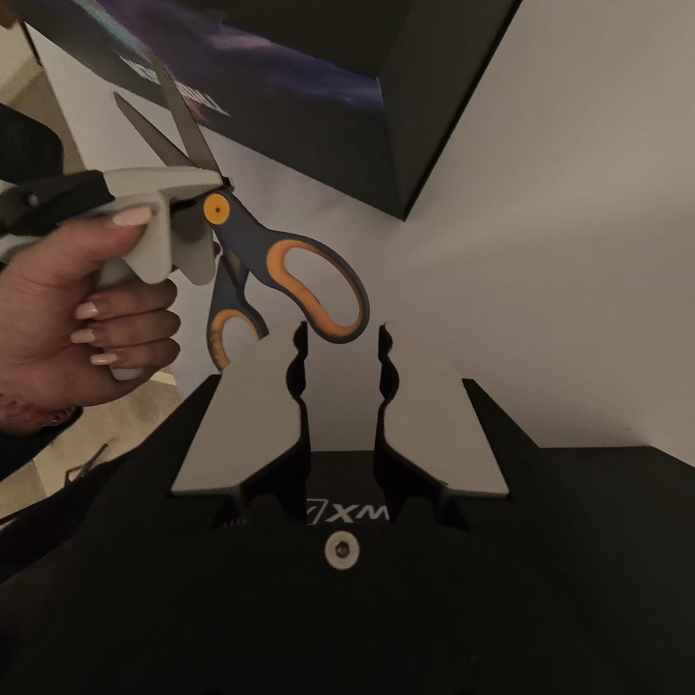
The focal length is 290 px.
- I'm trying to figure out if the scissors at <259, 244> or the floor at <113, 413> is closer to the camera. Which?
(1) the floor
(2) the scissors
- 2
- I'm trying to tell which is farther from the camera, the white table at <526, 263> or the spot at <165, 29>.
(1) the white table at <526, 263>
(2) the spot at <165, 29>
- 1
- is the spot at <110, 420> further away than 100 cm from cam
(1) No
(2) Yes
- 2
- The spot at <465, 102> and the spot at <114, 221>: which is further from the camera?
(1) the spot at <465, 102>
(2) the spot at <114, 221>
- 1
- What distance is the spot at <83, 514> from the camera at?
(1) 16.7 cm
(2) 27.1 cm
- 2
